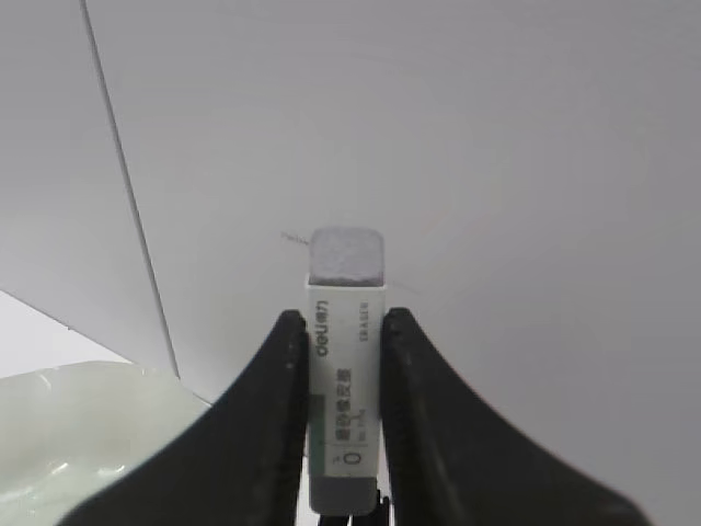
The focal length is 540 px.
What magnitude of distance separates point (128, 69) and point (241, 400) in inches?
11.13

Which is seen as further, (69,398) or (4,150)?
(4,150)

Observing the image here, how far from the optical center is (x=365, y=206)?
26.1cm

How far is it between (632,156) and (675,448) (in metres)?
0.130

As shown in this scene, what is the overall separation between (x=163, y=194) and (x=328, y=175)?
5.54 inches

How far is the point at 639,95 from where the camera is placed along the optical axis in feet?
0.571

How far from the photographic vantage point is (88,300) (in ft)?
1.642

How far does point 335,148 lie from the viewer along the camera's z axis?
25.4 cm

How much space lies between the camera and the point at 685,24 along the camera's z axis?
0.157 m

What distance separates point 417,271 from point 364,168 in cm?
5.6

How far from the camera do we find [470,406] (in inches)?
3.24

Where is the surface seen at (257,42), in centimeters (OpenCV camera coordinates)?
(-4.4, -9.2, 24.9)

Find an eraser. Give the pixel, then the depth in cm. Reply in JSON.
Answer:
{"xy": [345, 373], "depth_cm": 11.1}

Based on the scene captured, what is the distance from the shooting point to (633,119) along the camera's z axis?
0.179m

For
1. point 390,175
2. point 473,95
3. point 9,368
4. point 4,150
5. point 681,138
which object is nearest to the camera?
point 681,138

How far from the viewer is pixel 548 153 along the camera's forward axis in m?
0.200

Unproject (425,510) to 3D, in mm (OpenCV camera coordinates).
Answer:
(10, 35, 72)

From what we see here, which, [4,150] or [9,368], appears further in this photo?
[9,368]
